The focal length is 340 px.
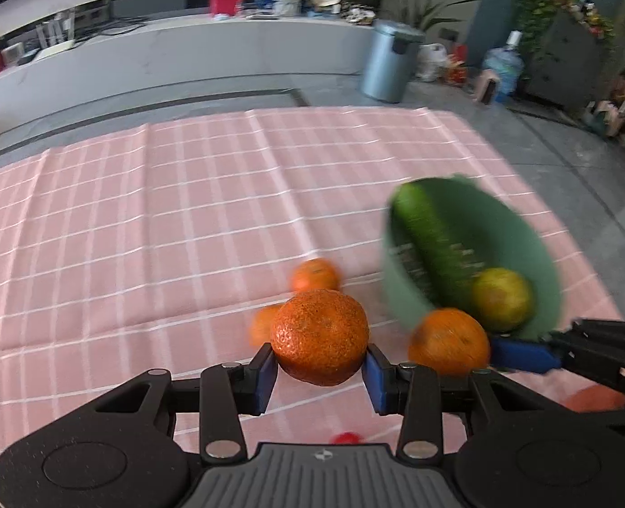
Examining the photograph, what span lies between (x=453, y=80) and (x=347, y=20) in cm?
89.6

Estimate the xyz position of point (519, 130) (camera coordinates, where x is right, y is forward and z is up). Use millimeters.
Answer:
(1315, 1750, 812)

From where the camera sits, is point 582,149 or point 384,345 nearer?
point 384,345

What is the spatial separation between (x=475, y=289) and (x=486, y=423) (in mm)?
269

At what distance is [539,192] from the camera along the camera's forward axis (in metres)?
1.316

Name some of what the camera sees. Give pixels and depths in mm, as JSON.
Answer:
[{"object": "rough-skinned mandarin", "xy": [320, 337], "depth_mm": 126}]

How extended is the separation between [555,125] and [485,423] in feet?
9.981

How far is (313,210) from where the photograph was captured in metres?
0.383

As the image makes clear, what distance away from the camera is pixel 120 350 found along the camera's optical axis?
9.72 inches

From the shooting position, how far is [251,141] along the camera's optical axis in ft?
1.485

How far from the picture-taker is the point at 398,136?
20.81 inches

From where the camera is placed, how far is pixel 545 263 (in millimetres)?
291

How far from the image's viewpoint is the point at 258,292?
306mm

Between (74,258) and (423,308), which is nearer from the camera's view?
(423,308)

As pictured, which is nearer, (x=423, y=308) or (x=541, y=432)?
(x=541, y=432)

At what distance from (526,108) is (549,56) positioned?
526mm

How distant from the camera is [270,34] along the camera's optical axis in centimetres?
136.9

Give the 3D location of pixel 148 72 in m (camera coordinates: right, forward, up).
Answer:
(-0.779, 1.284, 0.867)
